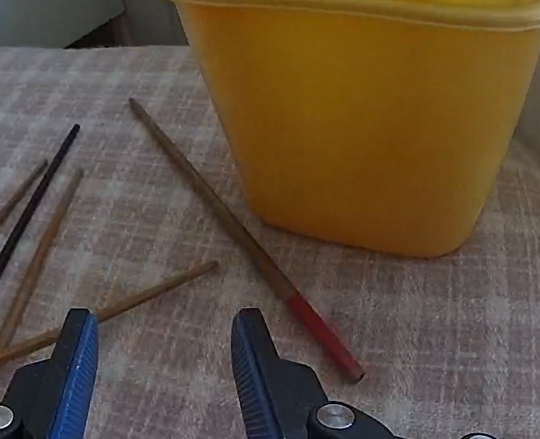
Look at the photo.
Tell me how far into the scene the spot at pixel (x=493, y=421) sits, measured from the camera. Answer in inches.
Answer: Looks like 6.8 in.
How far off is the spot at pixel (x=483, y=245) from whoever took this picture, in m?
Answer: Looks like 0.219 m.
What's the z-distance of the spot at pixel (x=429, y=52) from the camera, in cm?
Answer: Close to 12.7 cm.
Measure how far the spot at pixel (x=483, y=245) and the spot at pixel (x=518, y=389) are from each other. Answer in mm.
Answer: It comes to 69 mm.
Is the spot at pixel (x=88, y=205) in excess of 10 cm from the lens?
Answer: Yes
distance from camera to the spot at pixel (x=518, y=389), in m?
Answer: Around 0.177 m.
